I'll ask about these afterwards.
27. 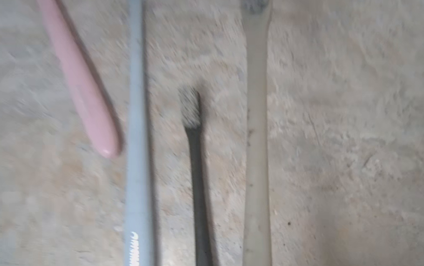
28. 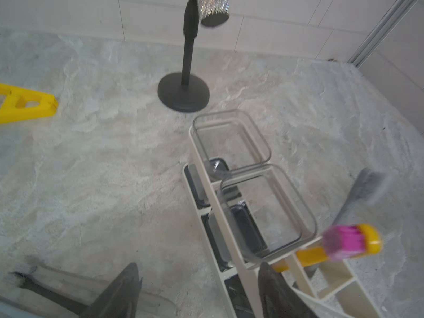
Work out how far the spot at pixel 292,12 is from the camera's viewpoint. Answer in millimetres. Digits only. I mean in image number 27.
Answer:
167
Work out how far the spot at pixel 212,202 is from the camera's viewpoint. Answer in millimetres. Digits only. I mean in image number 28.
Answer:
177
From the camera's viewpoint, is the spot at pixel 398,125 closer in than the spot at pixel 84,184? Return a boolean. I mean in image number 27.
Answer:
True
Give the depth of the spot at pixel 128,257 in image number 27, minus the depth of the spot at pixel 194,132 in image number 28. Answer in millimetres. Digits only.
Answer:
-55
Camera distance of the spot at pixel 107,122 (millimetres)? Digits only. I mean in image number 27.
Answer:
177
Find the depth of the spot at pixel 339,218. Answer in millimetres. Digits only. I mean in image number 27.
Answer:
133
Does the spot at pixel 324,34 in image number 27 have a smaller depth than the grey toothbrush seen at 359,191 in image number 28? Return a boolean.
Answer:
False
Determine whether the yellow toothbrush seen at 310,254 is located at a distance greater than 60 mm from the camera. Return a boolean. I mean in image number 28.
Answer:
True
